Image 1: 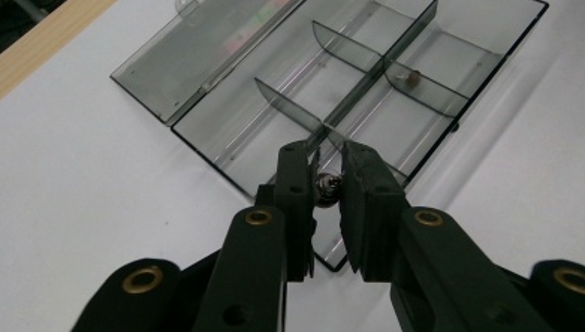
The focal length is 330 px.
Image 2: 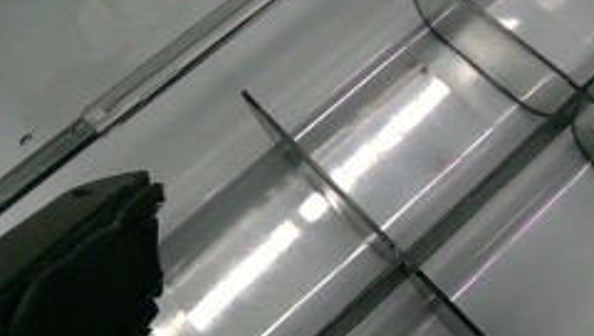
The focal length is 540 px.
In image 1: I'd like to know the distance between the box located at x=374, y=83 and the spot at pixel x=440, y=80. ~45 mm.
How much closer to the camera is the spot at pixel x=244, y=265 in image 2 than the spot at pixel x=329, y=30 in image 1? 68 mm.
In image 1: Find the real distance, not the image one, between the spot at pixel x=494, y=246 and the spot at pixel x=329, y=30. ~165 mm.
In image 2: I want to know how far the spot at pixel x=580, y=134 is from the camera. ~134 mm.
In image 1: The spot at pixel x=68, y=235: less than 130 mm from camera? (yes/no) No.
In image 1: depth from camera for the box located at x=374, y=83 ~215 mm.
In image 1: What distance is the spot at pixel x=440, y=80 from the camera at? ~215 mm.
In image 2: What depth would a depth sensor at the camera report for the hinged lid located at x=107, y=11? ~198 mm.
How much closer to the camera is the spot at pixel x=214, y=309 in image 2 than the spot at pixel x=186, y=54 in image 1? 126 mm.
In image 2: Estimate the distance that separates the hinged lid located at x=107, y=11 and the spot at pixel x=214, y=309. ~113 mm.
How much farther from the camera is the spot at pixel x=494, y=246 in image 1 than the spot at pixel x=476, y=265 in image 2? 35 mm.
